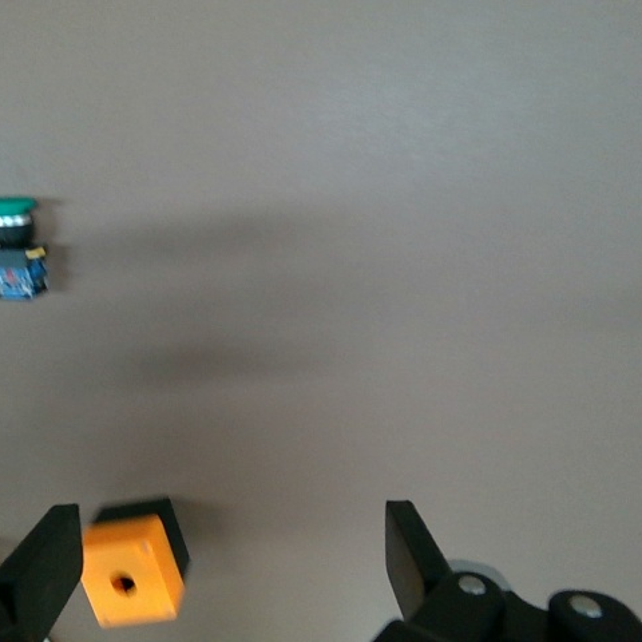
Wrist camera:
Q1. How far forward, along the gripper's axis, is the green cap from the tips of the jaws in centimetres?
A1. 25 centimetres

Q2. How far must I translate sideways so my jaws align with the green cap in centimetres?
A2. left by 19 centimetres

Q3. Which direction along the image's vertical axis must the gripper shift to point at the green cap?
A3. up

